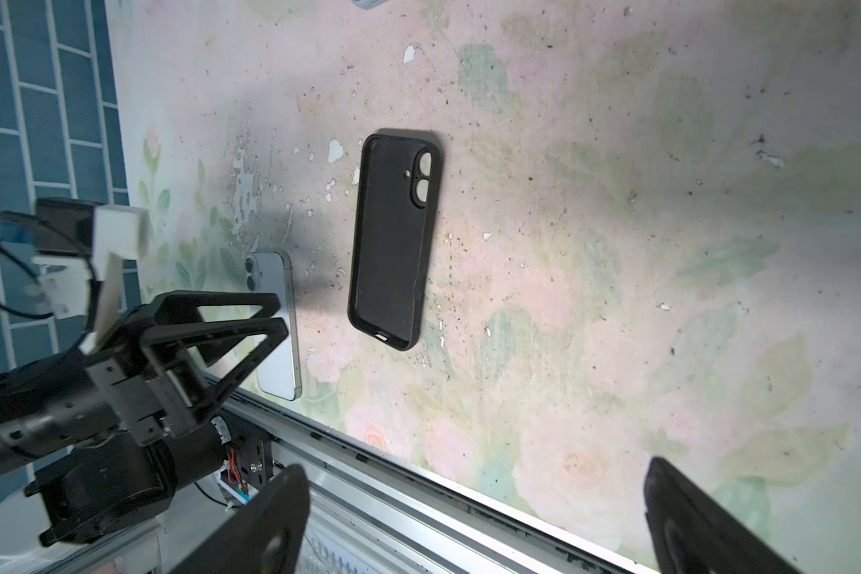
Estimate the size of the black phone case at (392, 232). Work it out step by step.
Real size ≈ 15.3 cm
Opposite edges: (378, 338), (405, 137)
Size in pixels = √((405 - 378)² + (338 - 137)²) = 203 px
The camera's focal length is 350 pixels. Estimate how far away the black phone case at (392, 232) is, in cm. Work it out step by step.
Distance = focal length × real size / size in pixels = 350 × 15.3 / 203 = 26.4 cm
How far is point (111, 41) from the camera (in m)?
0.499
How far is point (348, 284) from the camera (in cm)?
30.9
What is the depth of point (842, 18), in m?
0.143
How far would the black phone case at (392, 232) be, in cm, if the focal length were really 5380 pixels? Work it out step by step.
Distance = focal length × real size / size in pixels = 5380 × 15.3 / 203 = 405.5 cm
